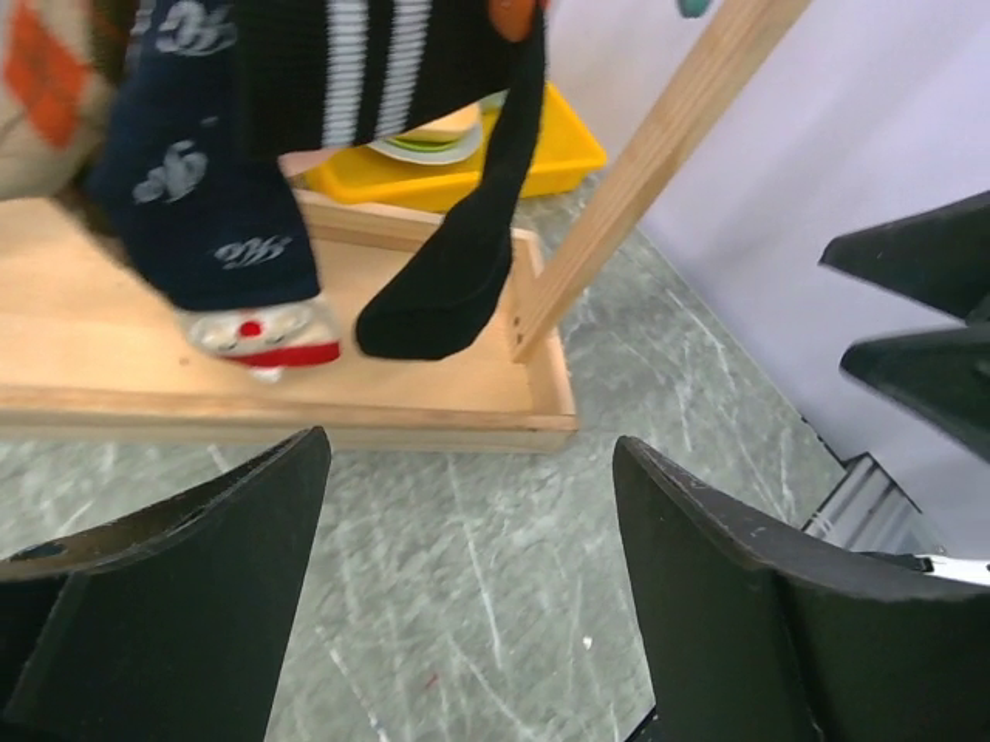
In a horizontally flipped copy of this photo, is the black sock located at 449,279 to the left or right of the navy sock located at 209,201?
Answer:
Left
If this photo were printed on thin paper and viewed through the back against a light, would the black sock located at 449,279 appear to the right or left of the navy sock located at 209,201?
Answer:
Left
